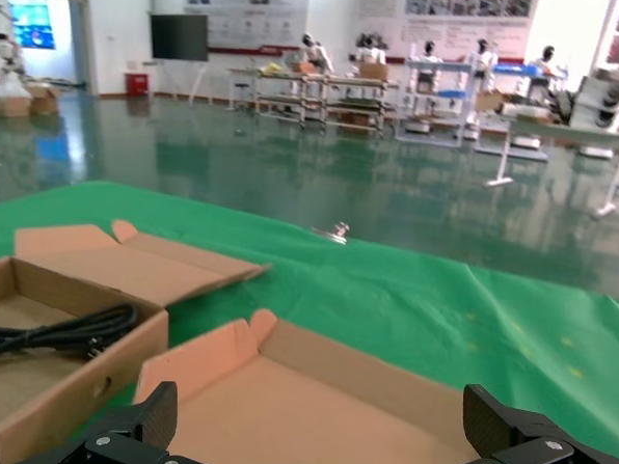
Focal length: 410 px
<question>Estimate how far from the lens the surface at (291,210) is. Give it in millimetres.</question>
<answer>roughly 2791 millimetres</answer>
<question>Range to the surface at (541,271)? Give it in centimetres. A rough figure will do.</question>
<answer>roughly 207 centimetres</answer>
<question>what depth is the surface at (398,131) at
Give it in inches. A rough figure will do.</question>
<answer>roughly 183 inches</answer>
